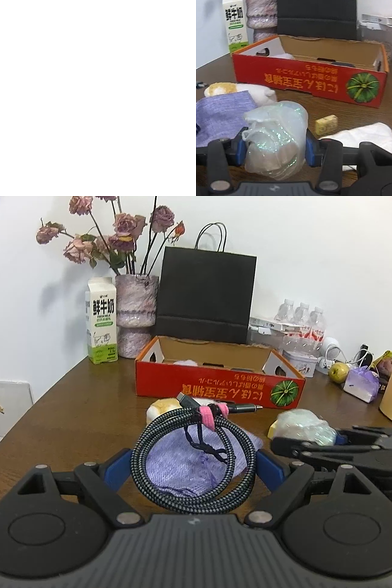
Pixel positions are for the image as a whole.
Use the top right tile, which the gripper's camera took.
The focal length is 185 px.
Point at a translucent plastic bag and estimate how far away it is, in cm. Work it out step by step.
Pixel: (275, 140)
Edge pixels: (242, 138), (305, 142)
Apparent span = sqrt((305 - 242)^2 + (142 - 138)^2) = 63 px
Actual span: about 4.0 cm
Depth = focal length * actual span / apparent span = 185 * 4.0 / 63 = 11.7 cm
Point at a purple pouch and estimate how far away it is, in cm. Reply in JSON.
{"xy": [222, 117], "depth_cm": 23.0}
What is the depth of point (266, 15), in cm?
57.1
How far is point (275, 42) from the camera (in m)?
0.558
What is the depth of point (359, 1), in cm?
52.5
